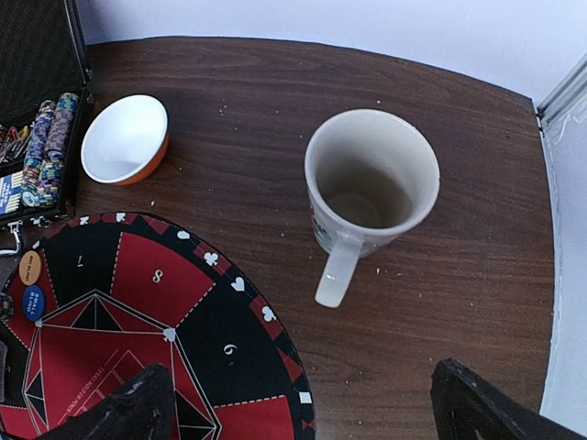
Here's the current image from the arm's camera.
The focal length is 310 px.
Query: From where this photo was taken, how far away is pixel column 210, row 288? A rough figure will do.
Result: Roughly 12 inches from the viewpoint.
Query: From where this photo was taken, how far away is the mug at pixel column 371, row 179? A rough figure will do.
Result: Roughly 11 inches from the viewpoint.
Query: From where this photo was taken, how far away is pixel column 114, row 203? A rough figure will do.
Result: Roughly 13 inches from the viewpoint.
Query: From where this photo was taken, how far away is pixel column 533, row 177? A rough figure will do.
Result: Roughly 14 inches from the viewpoint.
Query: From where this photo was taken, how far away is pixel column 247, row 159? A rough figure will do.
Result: Roughly 14 inches from the viewpoint.
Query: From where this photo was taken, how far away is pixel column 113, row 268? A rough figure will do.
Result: Roughly 12 inches from the viewpoint.
